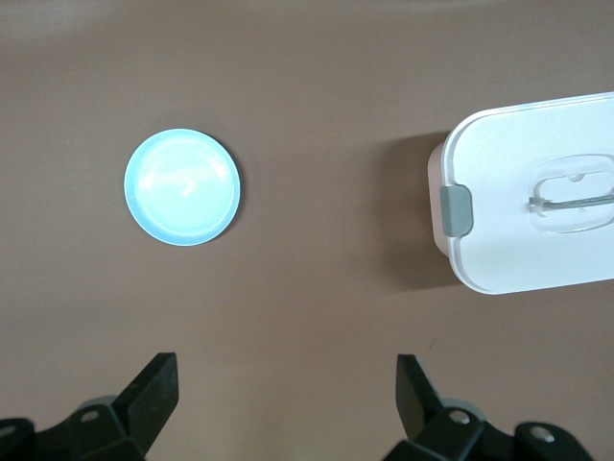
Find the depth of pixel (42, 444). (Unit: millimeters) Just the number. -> 101
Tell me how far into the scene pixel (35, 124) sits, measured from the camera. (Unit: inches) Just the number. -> 23.2
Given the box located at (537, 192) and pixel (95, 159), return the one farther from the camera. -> pixel (95, 159)
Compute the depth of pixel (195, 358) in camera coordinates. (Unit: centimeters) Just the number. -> 65.1
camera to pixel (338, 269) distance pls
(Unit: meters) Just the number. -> 0.633
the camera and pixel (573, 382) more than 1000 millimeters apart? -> No
